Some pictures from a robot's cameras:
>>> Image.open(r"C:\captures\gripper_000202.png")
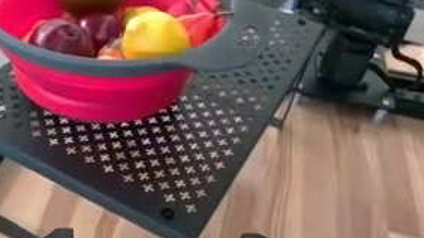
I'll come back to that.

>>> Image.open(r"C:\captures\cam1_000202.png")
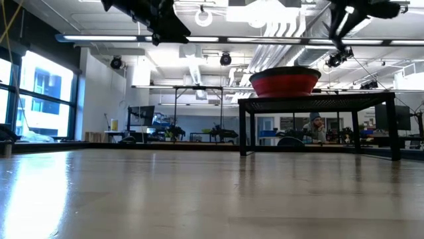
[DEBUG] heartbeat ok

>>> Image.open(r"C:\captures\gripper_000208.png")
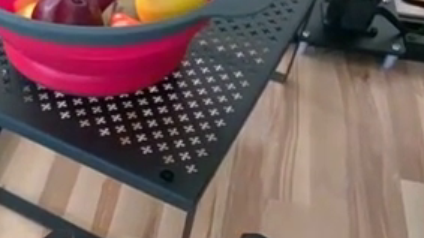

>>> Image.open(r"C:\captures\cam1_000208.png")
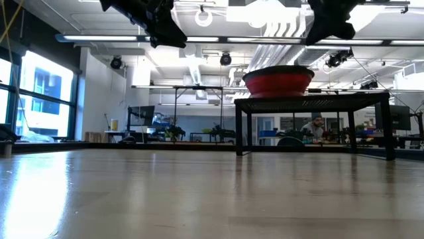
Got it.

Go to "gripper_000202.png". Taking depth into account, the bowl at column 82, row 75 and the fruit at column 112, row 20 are four inches apart.
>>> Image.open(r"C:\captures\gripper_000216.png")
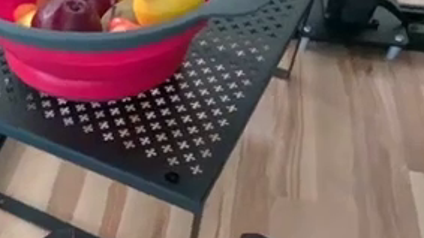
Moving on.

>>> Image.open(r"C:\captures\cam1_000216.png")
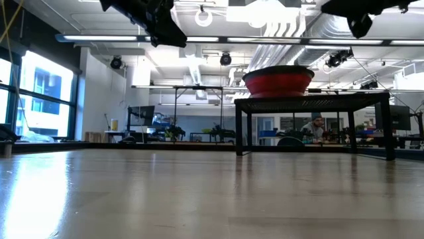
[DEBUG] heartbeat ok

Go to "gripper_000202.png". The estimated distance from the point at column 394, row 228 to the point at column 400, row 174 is three inches.
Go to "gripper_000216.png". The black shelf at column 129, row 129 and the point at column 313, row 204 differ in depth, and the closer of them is the black shelf at column 129, row 129.
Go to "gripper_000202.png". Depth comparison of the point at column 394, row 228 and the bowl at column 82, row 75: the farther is the point at column 394, row 228.
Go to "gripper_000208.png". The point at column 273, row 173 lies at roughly twenty inches from the camera.
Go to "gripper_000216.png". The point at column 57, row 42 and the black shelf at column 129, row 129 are three inches apart.
